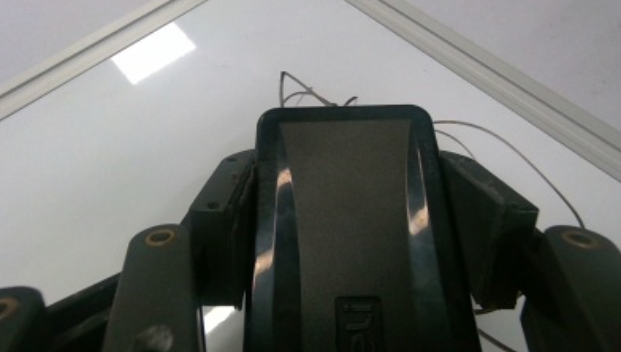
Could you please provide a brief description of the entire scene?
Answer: A black gripper holds a dark object with glossy edges and a matte central panel. Behind it is a glossy white surface bordered by pale frame strips, with a bright patch of reflected light on the left. Several thin wires or cords are visible behind the object.
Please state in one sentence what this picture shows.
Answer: The picture shows a dark, rounded rectangular object held between the black jaws of a gripper in front of a white surface.
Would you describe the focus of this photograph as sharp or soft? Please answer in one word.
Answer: Soft.
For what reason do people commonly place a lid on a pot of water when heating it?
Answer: A lid retains heat, so the water comes to a boil more quickly.
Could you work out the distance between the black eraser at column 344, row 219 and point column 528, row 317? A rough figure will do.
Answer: about 4 centimetres
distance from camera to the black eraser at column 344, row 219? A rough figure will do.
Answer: about 8 centimetres
